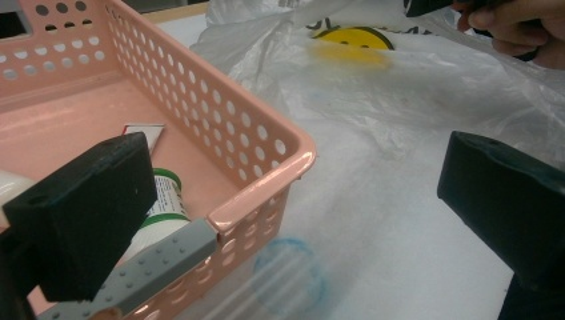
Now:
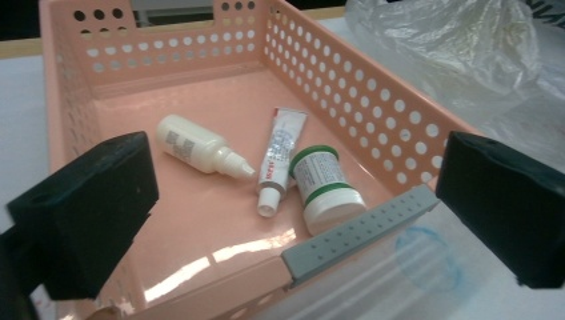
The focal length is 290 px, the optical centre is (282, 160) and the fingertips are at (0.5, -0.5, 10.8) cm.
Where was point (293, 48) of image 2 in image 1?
[137, 53]
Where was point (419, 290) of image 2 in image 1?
[275, 317]
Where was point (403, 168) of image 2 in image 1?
[254, 177]
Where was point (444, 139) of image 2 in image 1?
[274, 140]
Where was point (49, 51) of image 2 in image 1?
out of view
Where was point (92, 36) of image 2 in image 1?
out of view
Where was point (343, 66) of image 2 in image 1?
[177, 68]
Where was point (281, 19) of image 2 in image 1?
[118, 20]
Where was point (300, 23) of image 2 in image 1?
[133, 23]
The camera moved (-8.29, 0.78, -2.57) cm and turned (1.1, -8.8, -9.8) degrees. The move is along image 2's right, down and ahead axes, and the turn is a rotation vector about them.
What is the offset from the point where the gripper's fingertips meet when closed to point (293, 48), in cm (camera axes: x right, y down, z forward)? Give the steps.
In image 1: (137, 53)
Lens distortion: small
Corrected for the turn = (137, 53) rotated by (-1.1, 8.8, 9.8) degrees = (208, 47)
Disparity in x = 208 − 293 = -85 px
Pixels from centre = 208 − 282 = -74 px
Depth = (focal length × move right − pixels from centre × move ahead) / disparity = (290 × (-8.29) − (-74) × (-2.57)) / (-85) = (-2404.1 − 190.18) / (-85) = -2594.28 / (-85) = 30.5 cm
Right of the camera = (x − centre x) × depth / focal length = (293 − 282) × 30.5 / 290 = 1.2 cm
Down from the camera = (y − centre y) × depth / focal length = (48 − 160) × 30.5 / 290 = -11.8 cm
Offset = (right, down, depth) − fingertips = (1.2, -11.8, 30.5) − (0.5, -0.5, 10.8) = (0.7, -11.3, 19.7) cm
Would the fingertips close on that exact spot? no
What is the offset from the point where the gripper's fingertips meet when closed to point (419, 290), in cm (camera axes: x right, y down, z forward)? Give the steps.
In image 1: (275, 317)
Lens distortion: small
Corrected for the turn = (275, 317) rotated by (-1.1, 8.8, 9.8) degrees = (292, 325)
Disparity in x = 292 − 419 = -127 px
Pixels from centre = 292 − 282 = 10 px
Depth = (focal length × move right − pixels from centre × move ahead) / disparity = (290 × (-8.29) − 10 × (-2.57)) / (-127) = (-2404.1 − (-25.7)) / (-127) = -2378.4 / (-127) = 18.7 cm
Right of the camera = (x − centre x) × depth / focal length = (419 − 282) × 18.7 / 290 = 8.8 cm
Down from the camera = (y − centre y) × depth / focal length = (290 − 160) × 18.7 / 290 = 8.4 cm
Offset = (right, down, depth) − fingertips = (8.8, 8.4, 18.7) − (0.5, -0.5, 10.8) = (8.3, 8.9, 7.9) cm
Would the fingertips close on that exact spot? no
